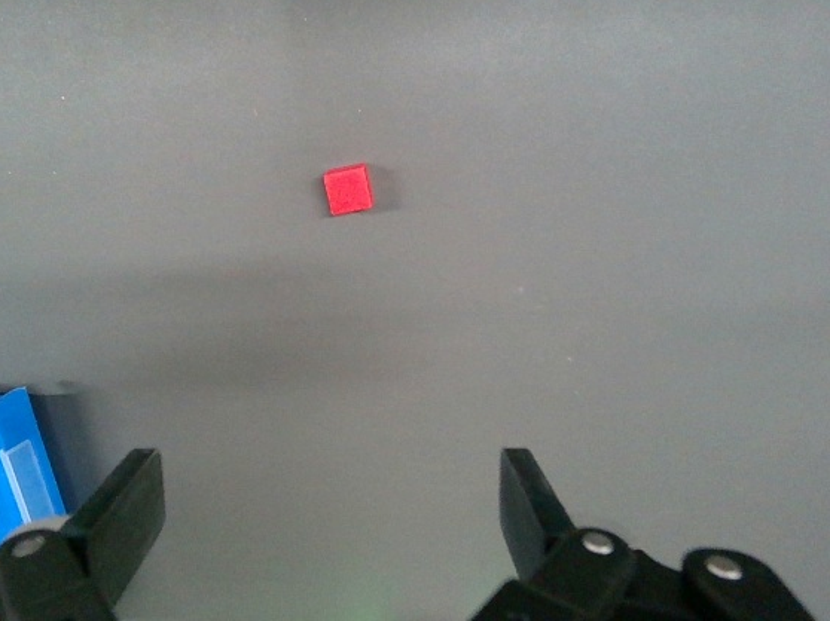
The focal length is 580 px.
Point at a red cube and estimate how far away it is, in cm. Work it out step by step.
Pixel: (348, 189)
Opposite edges: (326, 194), (372, 185)
Apparent size = √((372 − 326)² + (194 − 185)²) = 47 px
Real size ≈ 4.1 cm
Distance from the camera = focal length × real size / apparent size = 580 × 4.1 / 47 = 50.6 cm
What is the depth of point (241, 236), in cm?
54.1
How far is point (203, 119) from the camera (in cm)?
51.4
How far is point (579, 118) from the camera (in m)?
0.493
